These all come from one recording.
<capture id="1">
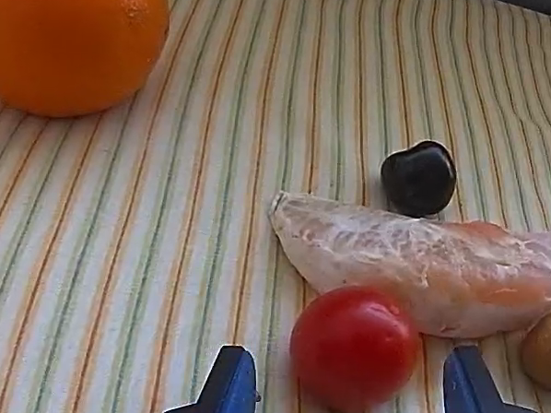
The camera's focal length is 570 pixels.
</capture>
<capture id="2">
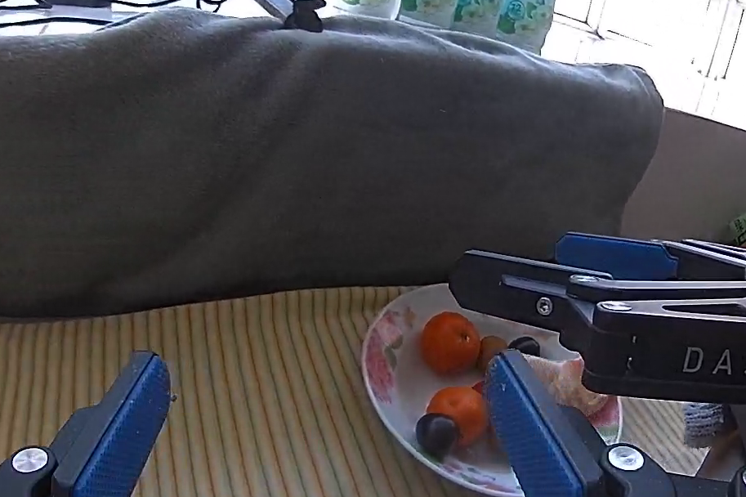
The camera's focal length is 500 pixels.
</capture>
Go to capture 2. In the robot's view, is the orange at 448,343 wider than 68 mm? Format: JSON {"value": false}
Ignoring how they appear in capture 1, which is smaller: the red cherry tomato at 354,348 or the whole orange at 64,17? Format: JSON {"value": "red cherry tomato"}
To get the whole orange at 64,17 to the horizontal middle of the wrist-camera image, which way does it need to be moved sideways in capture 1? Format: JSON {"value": "right"}
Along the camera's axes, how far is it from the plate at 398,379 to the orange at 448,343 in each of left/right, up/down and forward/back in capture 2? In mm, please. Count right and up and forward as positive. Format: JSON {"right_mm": 33, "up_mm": 20, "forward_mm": 10}
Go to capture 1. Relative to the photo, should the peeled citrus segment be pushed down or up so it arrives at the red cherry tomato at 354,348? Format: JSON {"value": "down"}
